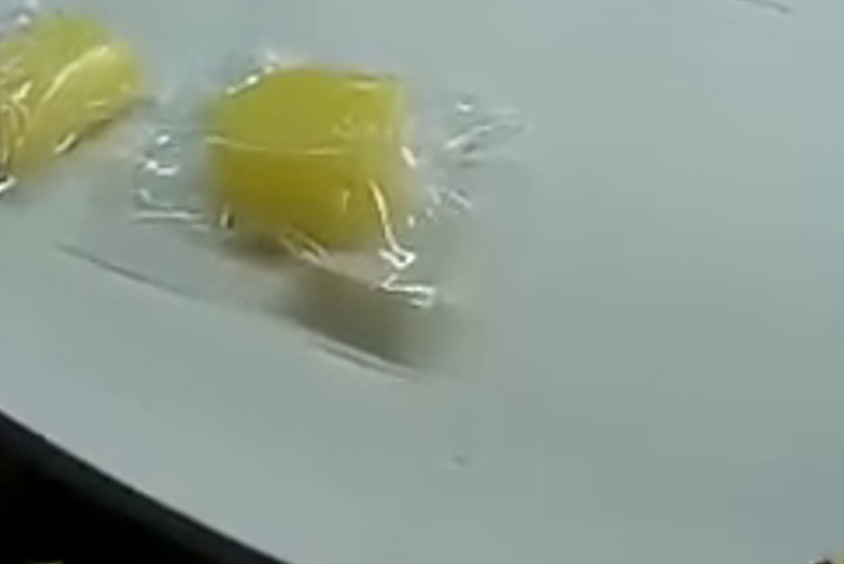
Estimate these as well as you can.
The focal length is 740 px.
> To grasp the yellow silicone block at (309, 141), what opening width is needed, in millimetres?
Maybe 73 mm.
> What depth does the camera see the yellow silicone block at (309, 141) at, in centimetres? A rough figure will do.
Roughly 26 cm from the viewpoint.
